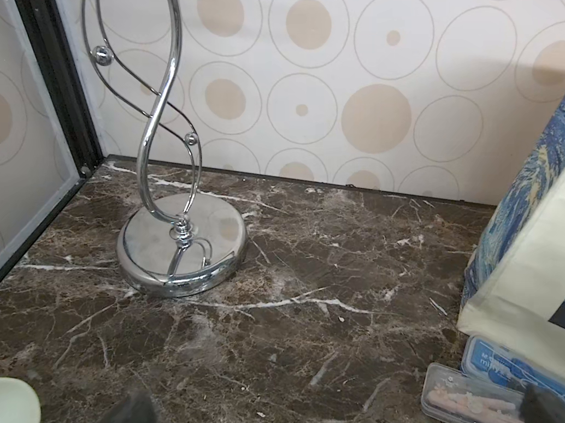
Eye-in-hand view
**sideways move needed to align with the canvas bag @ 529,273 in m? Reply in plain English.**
Taken left-right from the claw, the canvas bag @ 529,273 is located 0.175 m to the right.

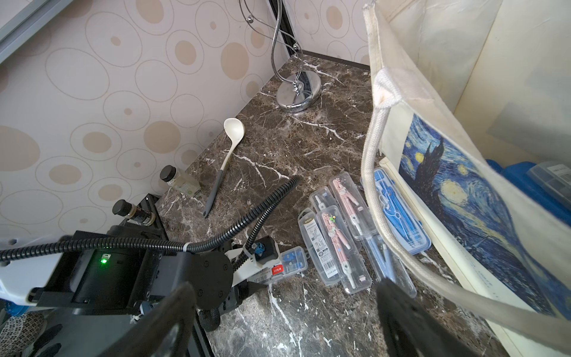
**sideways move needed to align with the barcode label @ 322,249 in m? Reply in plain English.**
Taken left-right from the claw, the barcode label @ 322,249 is located 0.068 m to the right.

